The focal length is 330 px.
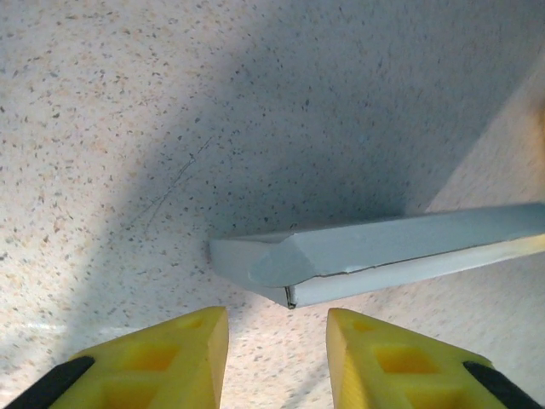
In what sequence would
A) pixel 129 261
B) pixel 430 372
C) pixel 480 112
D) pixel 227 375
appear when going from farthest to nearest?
pixel 480 112, pixel 227 375, pixel 129 261, pixel 430 372

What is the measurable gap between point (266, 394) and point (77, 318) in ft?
0.581

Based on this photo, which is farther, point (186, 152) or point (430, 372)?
point (186, 152)

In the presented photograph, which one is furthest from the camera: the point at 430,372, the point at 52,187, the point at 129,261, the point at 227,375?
the point at 227,375

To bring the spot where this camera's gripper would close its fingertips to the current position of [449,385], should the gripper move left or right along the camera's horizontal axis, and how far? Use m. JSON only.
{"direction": "right", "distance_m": 0.029}

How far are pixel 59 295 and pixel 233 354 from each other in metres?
0.144

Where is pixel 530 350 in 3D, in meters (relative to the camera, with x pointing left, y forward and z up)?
(-0.357, 0.454, -0.203)

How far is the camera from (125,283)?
24.4cm

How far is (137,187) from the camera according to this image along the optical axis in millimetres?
240

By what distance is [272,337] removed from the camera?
0.297 metres

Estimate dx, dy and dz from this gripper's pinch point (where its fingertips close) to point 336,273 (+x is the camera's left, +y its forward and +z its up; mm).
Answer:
(-24, 38, 7)

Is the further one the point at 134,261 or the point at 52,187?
the point at 134,261

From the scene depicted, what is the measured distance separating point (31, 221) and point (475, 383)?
253 mm

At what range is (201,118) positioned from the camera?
0.824ft

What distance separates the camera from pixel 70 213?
0.225 meters

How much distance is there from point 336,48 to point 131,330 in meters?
0.285

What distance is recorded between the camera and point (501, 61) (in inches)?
14.44

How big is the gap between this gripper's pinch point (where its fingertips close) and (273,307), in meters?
0.209

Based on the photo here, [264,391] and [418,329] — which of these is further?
[418,329]

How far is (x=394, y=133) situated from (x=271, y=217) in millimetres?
150

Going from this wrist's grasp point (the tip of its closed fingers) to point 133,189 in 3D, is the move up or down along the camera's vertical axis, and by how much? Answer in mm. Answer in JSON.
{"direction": "up", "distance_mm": 45}

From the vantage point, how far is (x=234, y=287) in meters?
0.277

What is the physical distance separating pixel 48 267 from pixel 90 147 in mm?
87

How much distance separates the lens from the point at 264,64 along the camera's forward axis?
0.265m

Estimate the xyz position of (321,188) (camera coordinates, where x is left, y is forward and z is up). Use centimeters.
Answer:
(-4.4, 29.8, 1.4)

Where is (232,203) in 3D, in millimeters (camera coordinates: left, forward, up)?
(32, 268, 1)

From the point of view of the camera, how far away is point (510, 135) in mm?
387
